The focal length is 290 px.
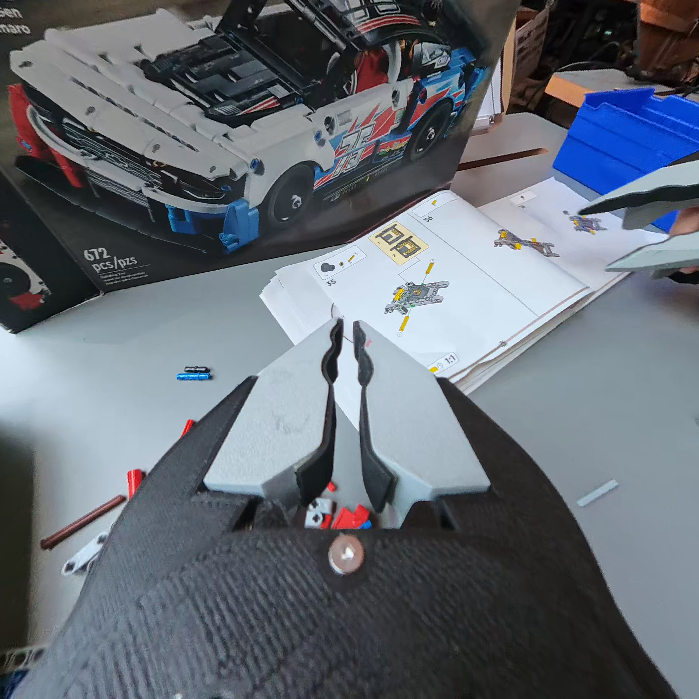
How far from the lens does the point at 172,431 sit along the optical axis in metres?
0.208

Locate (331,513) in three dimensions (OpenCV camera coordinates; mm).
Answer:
(-11, 102, 184)

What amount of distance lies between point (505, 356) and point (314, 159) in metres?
0.248

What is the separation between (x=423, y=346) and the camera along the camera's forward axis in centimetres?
26.3

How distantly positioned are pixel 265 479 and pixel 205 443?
2.0 cm

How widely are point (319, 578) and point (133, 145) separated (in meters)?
0.274

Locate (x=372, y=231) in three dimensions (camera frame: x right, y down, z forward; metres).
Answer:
(0.027, -0.134, 0.334)

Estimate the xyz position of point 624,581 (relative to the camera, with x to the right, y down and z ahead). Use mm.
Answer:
(173, 146, 185)

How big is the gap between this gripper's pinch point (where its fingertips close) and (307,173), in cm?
19.1

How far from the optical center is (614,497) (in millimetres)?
214

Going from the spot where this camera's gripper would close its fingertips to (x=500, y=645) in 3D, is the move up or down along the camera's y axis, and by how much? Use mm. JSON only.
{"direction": "down", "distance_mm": 56}

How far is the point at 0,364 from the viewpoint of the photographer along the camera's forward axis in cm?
22.2

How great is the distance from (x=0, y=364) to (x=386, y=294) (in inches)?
12.48

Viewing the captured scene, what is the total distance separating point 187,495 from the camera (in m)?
0.062

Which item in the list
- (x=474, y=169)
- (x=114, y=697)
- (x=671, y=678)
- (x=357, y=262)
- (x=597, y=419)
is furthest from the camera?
(x=474, y=169)

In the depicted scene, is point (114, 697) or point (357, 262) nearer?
point (114, 697)

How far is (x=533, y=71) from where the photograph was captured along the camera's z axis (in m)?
2.621

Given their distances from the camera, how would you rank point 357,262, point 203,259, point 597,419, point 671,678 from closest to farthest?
1. point 671,678
2. point 597,419
3. point 203,259
4. point 357,262

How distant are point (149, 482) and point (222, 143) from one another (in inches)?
9.86

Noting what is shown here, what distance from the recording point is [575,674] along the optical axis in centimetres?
3.8

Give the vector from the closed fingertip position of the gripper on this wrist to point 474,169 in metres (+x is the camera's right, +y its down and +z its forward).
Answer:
(0.213, -0.292, 0.347)

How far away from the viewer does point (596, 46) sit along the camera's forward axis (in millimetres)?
2412

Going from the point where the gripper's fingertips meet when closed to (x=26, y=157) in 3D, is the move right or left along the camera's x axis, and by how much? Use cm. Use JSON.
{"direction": "left", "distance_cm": 20.0}

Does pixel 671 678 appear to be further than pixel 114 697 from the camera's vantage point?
Yes

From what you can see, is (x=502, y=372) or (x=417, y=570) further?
(x=502, y=372)

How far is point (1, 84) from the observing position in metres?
0.157

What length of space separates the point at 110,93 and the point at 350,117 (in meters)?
0.168
